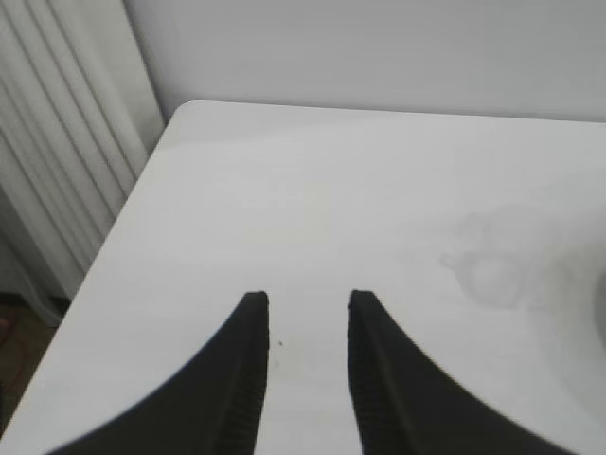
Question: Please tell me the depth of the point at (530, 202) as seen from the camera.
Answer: 21.6 inches

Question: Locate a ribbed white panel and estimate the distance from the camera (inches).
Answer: (57, 152), 22.7 inches

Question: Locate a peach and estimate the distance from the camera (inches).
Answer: This image doesn't seem to have a peach in it.

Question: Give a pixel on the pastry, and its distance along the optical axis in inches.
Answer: I can't find the pastry in this picture.

